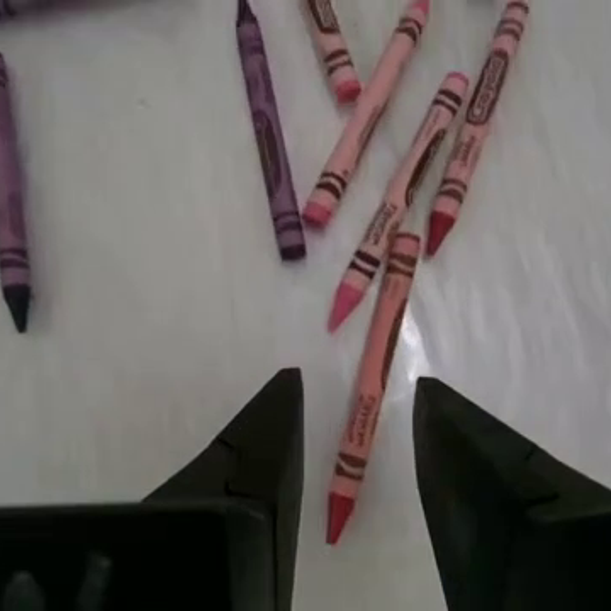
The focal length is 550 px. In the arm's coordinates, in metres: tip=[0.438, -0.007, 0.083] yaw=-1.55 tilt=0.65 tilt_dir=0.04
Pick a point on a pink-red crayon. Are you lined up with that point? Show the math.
Pink-red crayon: at (375, 367)
Spot straight below the gripper: (349, 421)
Offset right in the image ≈ 0.007 m
Offset up in the image ≈ 0.016 m
Image right, in the arm's axes = (cos(yaw), sin(yaw)) = (cos(-1.55), sin(-1.55)) = (0.021, -1.000)
Image up, in the arm's axes = (-sin(yaw), cos(yaw)) = (1.000, 0.021)
Move = offset right × image right + offset up × image up = 0.007 × (0.021, -1.000) + 0.016 × (1.000, 0.021) = (0.016, -0.007) m
Target = tip + move = (0.438, -0.007) + (0.016, -0.007) = (0.454, -0.014) m
Length of the move = √(0.016² + (-0.007)²) = 0.017 m
Lined up (within 0.02 m)? 0.017 < 0.02, so yes
